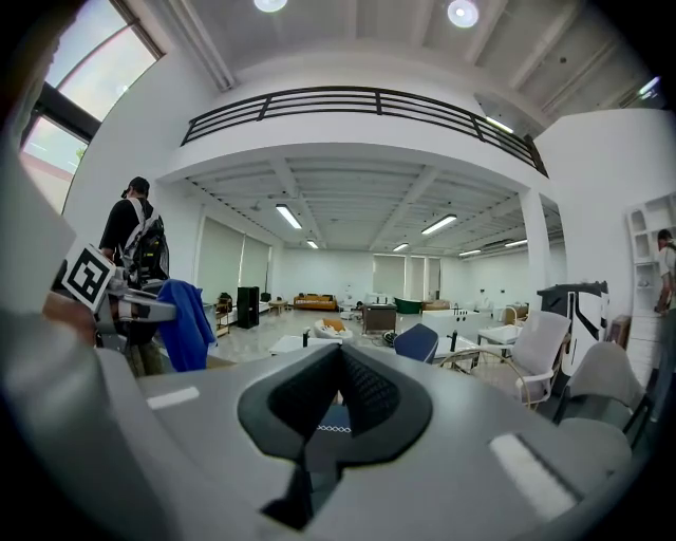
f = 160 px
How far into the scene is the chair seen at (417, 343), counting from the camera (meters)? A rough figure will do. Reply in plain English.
The chair seen at (417, 343) has a depth from the camera of 0.90 meters.
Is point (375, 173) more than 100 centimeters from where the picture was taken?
Yes
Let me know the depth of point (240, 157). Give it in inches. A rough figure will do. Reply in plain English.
In this image, the depth of point (240, 157) is roughly 56 inches.
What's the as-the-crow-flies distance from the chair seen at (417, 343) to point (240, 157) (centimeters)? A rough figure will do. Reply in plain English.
Point (240, 157) lies at a distance from the chair seen at (417, 343) of about 243 centimeters.
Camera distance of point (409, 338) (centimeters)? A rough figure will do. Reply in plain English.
The z-distance from the camera to point (409, 338) is 101 centimeters.
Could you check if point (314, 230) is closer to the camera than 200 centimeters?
No
